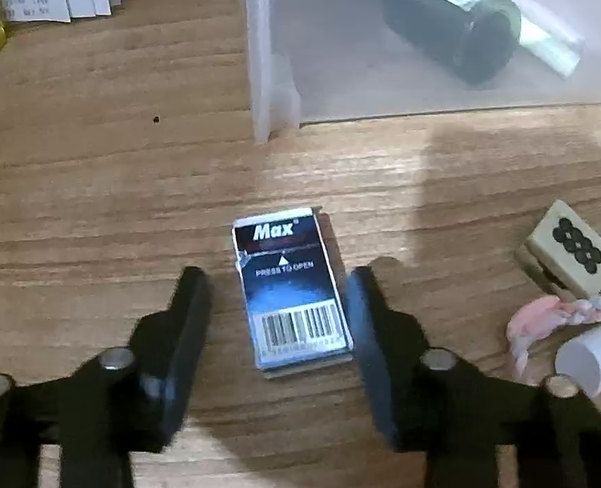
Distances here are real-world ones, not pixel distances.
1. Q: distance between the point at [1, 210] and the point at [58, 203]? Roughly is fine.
Somewhere around 3 cm.
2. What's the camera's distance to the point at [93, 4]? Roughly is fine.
Estimated at 18 cm.
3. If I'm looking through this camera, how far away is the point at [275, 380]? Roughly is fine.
Looks like 12 cm.
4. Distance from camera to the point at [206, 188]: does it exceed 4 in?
Yes.
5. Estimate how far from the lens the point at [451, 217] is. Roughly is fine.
Around 15 cm.
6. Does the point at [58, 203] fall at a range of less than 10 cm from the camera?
No.
